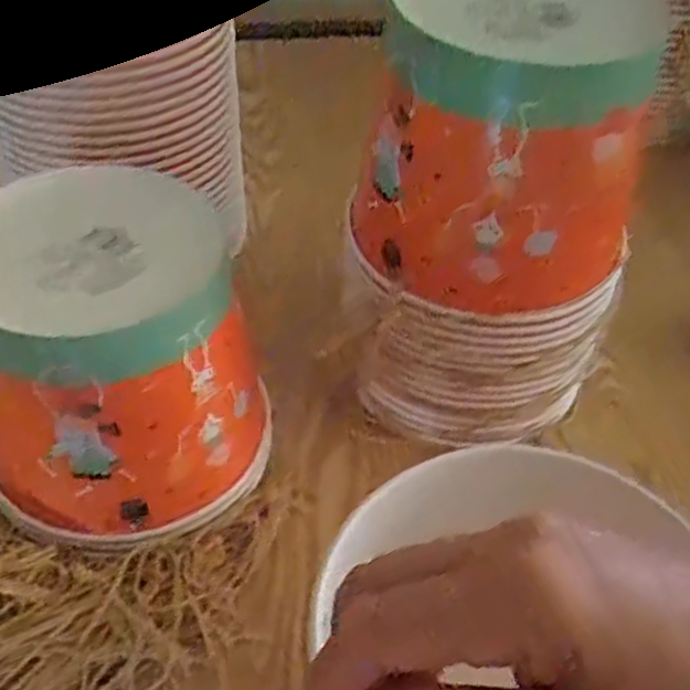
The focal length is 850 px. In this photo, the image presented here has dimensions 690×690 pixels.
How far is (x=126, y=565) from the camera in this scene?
0.430 m

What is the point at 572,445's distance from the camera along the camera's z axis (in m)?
0.557

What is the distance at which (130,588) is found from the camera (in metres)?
0.420

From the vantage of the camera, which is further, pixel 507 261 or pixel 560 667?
pixel 507 261

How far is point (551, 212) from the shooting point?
1.342 ft

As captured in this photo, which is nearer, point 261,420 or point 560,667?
point 560,667

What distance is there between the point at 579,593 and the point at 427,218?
0.247 meters

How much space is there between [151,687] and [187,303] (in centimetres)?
18.4

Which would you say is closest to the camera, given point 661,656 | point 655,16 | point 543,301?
point 661,656

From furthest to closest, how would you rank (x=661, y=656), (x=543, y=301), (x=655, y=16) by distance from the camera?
(x=543, y=301) → (x=655, y=16) → (x=661, y=656)

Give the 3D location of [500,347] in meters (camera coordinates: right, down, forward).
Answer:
(0.085, 0.001, 0.463)

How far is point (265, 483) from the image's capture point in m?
0.496

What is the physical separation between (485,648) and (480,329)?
0.843ft

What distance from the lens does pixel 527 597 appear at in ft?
0.706

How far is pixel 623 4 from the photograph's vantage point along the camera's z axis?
0.404 meters

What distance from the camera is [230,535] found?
0.467m

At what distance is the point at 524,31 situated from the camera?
1.420ft

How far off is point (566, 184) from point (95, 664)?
318 mm

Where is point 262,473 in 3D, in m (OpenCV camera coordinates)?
(-0.049, 0.076, 0.500)

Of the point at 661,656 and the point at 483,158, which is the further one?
the point at 483,158

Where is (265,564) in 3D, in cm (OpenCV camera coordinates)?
(-4.3, 11.9, 45.8)

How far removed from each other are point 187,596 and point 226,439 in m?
0.083

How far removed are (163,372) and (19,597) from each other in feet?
0.429
